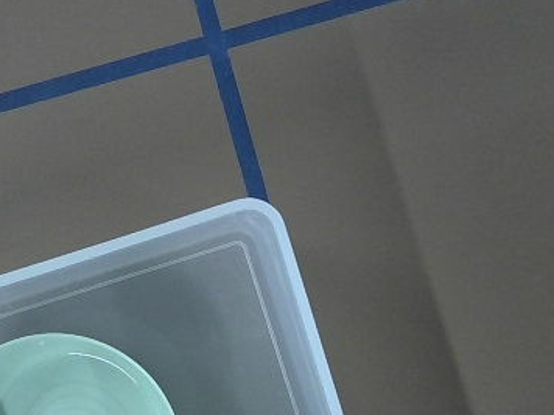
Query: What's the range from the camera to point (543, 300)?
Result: approximately 0.386 m
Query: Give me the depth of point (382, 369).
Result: approximately 0.380 m
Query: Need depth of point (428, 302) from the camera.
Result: approximately 0.383 m
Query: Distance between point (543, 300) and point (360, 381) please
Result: approximately 0.104 m
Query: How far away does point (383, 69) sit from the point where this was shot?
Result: approximately 0.386 m
